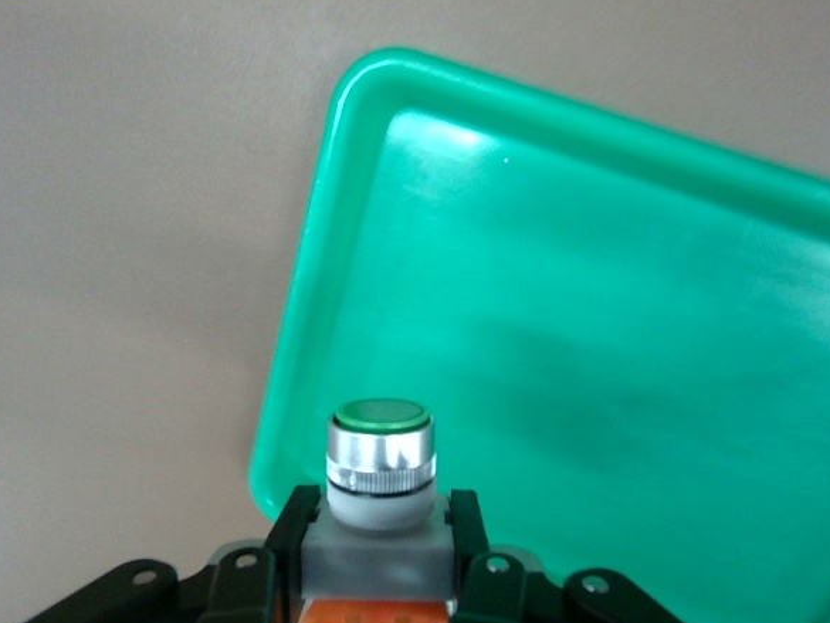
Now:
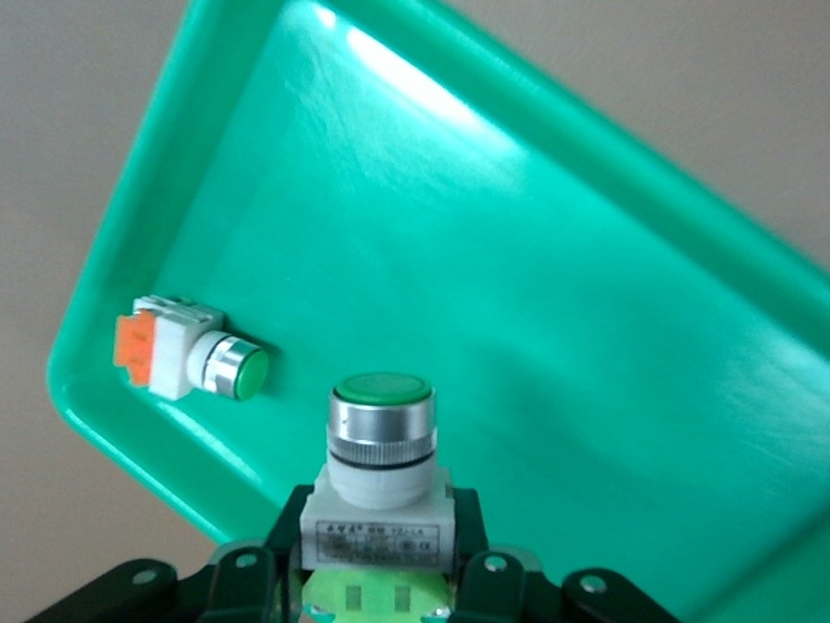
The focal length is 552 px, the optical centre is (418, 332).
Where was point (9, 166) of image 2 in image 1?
[169, 322]
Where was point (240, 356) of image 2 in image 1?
hidden
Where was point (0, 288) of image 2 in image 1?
[181, 427]
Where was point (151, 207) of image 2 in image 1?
[313, 322]
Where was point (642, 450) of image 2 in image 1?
[799, 400]
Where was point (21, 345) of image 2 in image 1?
[210, 470]
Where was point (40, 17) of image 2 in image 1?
[174, 194]
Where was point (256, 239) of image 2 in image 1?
[405, 321]
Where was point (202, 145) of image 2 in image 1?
[343, 257]
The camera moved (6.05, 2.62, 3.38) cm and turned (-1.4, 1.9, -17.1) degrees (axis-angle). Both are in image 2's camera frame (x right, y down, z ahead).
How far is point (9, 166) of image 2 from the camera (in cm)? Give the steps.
Same point in image 1: (169, 322)
Lens distortion: small
Without the rotation = (169, 322) rotated by (1.4, -1.9, 17.1) degrees = (163, 232)
Disparity in x = 163 - 9 = 154 px
Pixels from centre = 163 - 418 = -255 px
Depth = (focal length * move right - pixels from centre * move ahead) / disparity = (552 * 6.05 - (-255) * 3.38) / 154 = (3339.6 - (-861.9)) / 154 = 4201.5 / 154 = 27.3 cm
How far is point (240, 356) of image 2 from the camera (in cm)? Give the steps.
Same point in image 1: hidden, so can't triangulate
Depth by eye: about 24.2 cm
